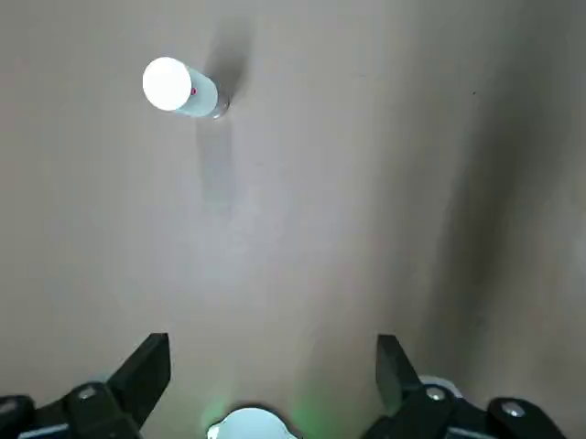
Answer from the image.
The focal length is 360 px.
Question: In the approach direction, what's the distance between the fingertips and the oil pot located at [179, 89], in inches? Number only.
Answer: 11.2

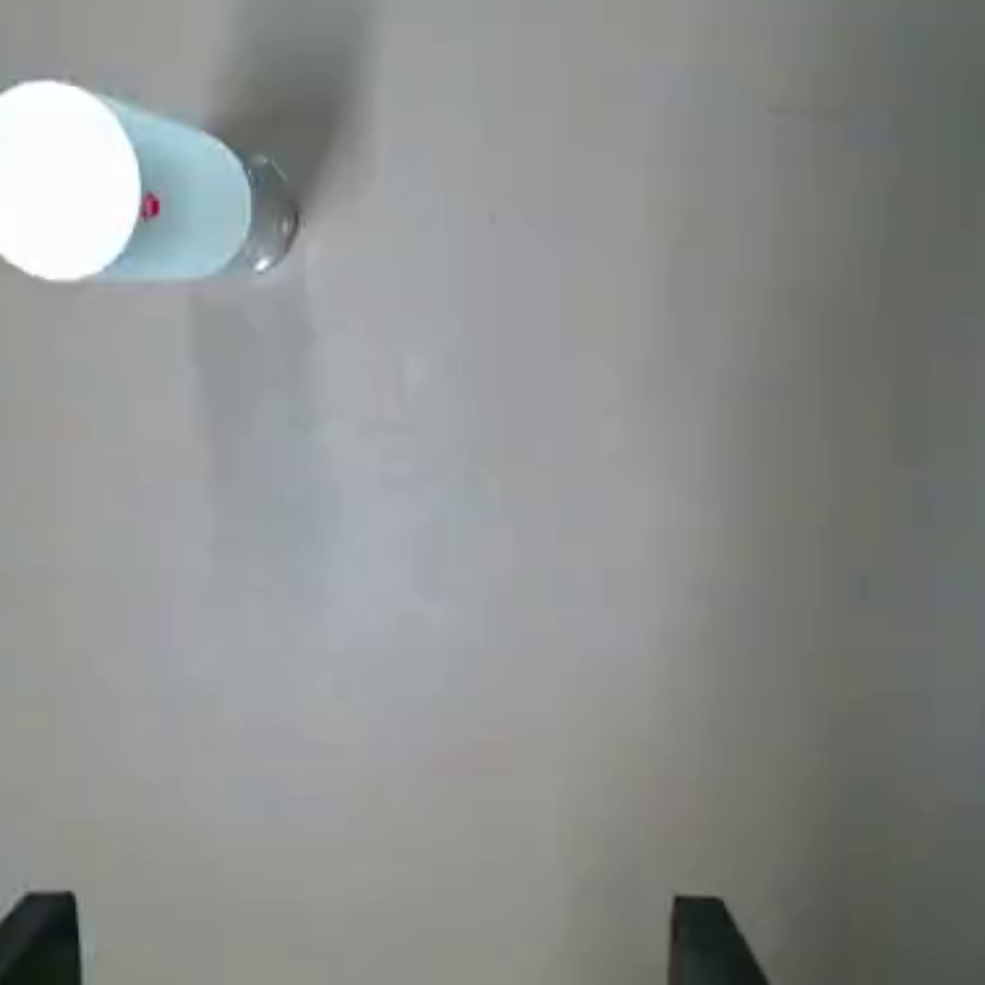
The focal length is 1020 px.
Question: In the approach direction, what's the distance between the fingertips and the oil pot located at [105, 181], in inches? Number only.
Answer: 7.1

